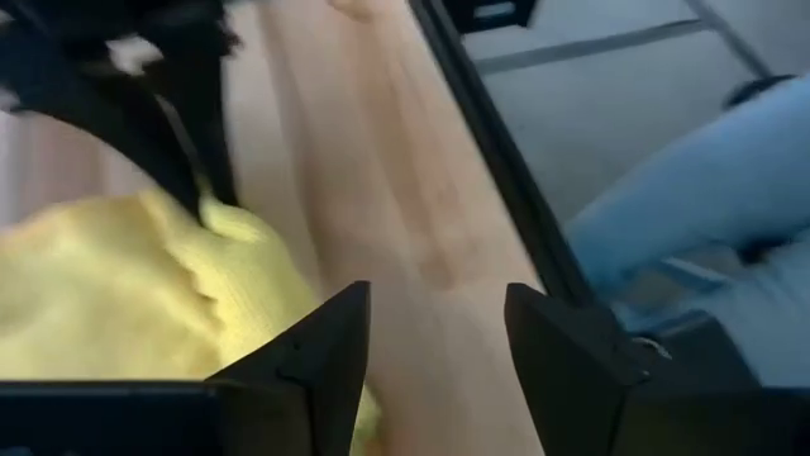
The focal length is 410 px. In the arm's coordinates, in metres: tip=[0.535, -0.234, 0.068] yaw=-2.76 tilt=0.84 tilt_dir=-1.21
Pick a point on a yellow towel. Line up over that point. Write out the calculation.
Yellow towel: pixel (144, 297)
Spot straight below the gripper: (430, 358)
Error right in the image: about -0.122 m
Error up in the image: about 0.023 m
Image right, in the arm's axes = (cos(yaw), sin(yaw)) = (cos(-2.76), sin(-2.76)) = (-0.928, -0.372)
Image up, in the arm's axes = (-sin(yaw), cos(yaw)) = (0.372, -0.928)
Move = error right * image right + error up * image up = -0.122 * (-0.928, -0.372) + 0.023 * (0.372, -0.928) = (0.122, 0.024) m
Goal = tip + move = (0.535, -0.234) + (0.122, 0.024) = (0.657, -0.210) m
Distance to move = sqrt(0.122^2 + 0.024^2) = 0.124 m
Already lined up (within 0.02 m)? 0.124 >= 0.02, so no
